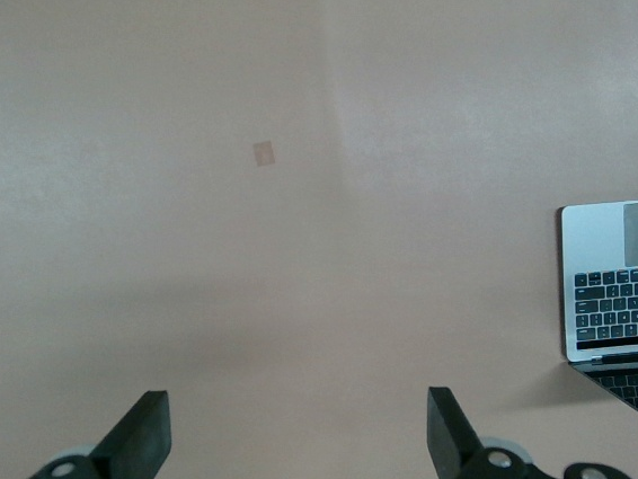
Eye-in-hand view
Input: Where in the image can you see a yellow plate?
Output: not in view
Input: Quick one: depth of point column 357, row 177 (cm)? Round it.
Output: 56
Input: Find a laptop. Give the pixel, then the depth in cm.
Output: column 627, row 295, 57 centimetres
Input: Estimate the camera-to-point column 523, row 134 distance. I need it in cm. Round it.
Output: 55
